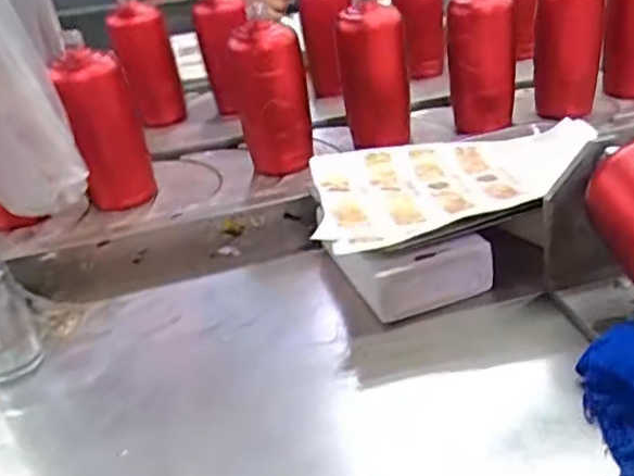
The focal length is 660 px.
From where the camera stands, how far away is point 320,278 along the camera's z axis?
2.062 feet

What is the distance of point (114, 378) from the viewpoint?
0.559 meters

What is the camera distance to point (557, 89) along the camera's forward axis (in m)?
0.914

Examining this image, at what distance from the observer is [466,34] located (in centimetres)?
76.6

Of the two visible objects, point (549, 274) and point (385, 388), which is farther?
point (549, 274)

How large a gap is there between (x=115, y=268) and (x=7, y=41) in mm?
294

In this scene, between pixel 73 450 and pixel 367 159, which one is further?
pixel 367 159

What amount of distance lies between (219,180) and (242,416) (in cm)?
40.5

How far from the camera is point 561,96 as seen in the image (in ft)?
3.075

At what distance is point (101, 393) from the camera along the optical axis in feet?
1.797

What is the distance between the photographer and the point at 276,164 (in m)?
0.815

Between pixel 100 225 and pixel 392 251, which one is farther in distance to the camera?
pixel 100 225

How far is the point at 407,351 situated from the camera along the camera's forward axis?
0.511 meters

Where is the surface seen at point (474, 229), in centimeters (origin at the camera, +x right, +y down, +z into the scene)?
(13.3, -0.7, 54.2)

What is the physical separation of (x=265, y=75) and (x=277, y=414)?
416 mm

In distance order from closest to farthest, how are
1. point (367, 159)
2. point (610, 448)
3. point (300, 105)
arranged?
point (610, 448), point (367, 159), point (300, 105)

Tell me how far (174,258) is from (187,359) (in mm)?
189

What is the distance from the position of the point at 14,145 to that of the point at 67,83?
21.0 cm

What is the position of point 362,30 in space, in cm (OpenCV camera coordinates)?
(5.4, -24.4, 77.9)

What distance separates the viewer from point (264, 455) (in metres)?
0.448

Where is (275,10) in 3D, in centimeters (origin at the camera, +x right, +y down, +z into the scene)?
(-10.0, -56.6, 167.2)

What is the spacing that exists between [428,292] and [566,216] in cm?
12.9

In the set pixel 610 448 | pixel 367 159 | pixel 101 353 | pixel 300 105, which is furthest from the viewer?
pixel 300 105
